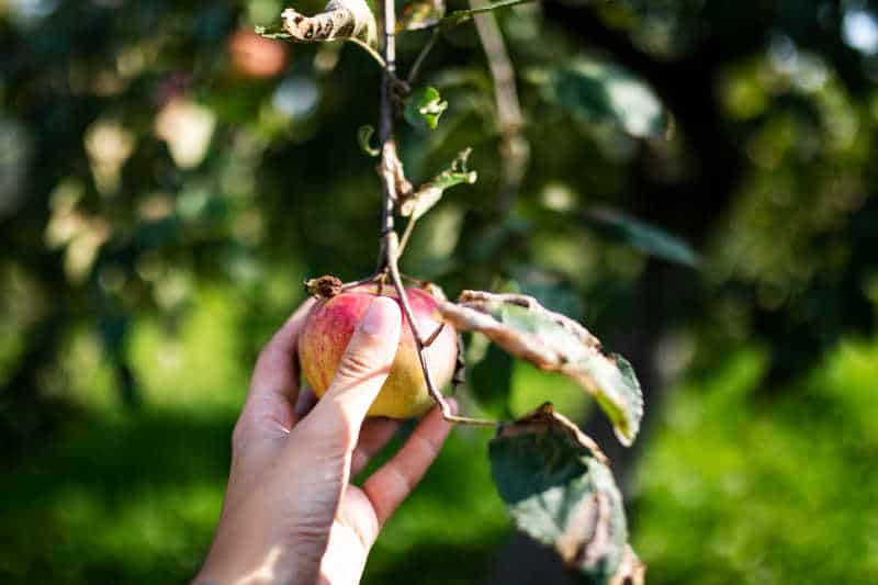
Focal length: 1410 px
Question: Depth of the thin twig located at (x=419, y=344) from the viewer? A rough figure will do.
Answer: 56 cm

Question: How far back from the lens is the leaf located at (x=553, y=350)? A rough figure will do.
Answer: 52 cm

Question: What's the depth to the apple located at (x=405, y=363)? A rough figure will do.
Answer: 64 cm

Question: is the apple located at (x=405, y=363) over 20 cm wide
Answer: no

